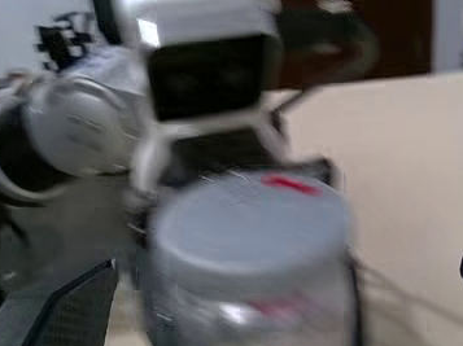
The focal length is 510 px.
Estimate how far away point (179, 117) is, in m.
0.175
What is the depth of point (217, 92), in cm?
16.8
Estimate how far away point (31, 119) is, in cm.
27.6
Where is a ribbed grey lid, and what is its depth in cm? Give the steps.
Pixel: (253, 235)
Opposite edges: (152, 243), (347, 229)
Span in the image = √((347 − 152)² + (243 − 229)²) = 196 px
Actual span ≈ 4.6 cm
Depth = focal length × actual span ÷ span in the image = 510 × 4.6 ÷ 196 = 12.0 cm
